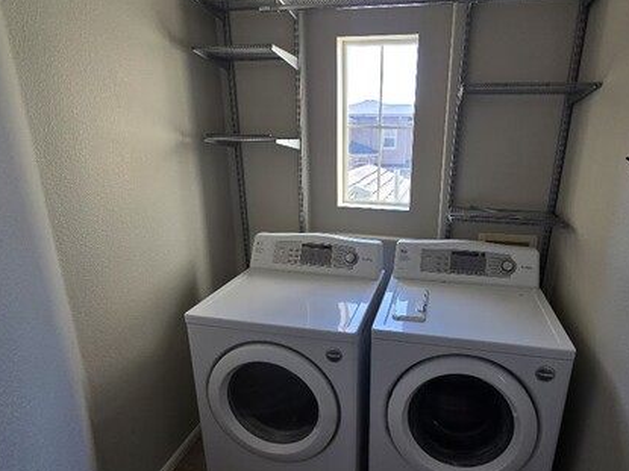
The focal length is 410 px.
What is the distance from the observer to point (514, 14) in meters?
1.79

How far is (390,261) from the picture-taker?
218cm

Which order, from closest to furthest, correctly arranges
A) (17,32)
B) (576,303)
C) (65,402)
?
1. (65,402)
2. (17,32)
3. (576,303)

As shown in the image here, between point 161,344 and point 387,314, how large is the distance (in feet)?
3.31

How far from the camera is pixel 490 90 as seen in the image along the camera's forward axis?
1.81 metres

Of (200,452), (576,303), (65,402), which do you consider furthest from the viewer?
(200,452)

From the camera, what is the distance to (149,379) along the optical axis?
1752mm

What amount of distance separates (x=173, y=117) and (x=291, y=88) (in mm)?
614

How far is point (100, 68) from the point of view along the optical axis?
150 cm

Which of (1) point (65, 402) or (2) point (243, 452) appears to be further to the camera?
(2) point (243, 452)

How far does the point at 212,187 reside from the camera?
7.16 feet

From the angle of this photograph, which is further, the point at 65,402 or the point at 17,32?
the point at 17,32

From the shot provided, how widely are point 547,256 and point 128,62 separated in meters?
1.99

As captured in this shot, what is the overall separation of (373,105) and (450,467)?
173 centimetres

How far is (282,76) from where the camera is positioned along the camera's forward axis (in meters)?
2.15

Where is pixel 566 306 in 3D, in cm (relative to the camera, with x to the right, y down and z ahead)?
(106, 30, 159)

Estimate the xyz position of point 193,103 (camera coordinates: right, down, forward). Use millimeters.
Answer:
(-541, -595, 2001)

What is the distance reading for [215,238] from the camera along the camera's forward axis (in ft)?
7.26

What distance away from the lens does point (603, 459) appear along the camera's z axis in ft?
3.60

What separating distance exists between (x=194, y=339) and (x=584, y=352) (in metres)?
1.43

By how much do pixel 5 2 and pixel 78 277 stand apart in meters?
0.78

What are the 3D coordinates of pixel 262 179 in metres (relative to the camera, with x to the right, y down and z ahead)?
(-0.26, -0.29, 2.29)

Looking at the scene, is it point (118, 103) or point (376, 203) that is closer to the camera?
point (118, 103)
